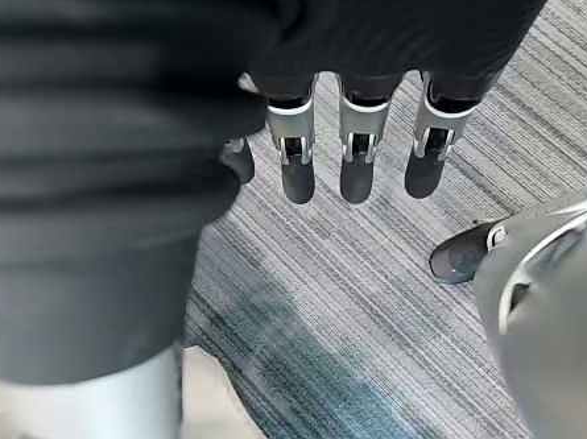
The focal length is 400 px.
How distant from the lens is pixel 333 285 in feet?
1.899

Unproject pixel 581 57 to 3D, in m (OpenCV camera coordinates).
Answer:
(0.409, -0.230, 0.570)

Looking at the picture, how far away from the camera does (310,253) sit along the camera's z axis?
23.36 inches

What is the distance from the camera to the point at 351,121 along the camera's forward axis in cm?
15.5

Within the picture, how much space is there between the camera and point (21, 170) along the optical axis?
50 mm

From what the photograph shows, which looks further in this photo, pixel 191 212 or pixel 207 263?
pixel 207 263

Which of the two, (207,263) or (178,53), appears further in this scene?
(207,263)

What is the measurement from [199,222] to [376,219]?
0.535 m

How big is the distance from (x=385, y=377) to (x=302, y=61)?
1.778ft

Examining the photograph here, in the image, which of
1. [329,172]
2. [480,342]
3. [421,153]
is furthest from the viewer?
[329,172]

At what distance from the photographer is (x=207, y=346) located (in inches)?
23.92

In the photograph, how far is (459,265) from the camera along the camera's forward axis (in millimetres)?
516

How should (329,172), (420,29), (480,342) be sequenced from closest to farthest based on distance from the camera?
1. (420,29)
2. (480,342)
3. (329,172)

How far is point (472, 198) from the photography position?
555 mm

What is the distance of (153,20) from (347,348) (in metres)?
0.562

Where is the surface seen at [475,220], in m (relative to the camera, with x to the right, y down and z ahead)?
(0.256, 0.002, 0.550)

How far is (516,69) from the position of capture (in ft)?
1.921

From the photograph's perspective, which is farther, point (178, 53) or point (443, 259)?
point (443, 259)

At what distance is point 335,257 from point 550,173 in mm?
319

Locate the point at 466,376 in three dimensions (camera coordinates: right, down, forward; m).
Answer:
(0.238, 0.216, 0.515)

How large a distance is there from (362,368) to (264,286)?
18.9 centimetres

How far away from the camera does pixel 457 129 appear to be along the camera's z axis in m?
0.142

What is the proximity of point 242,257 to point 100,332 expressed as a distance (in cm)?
56.2
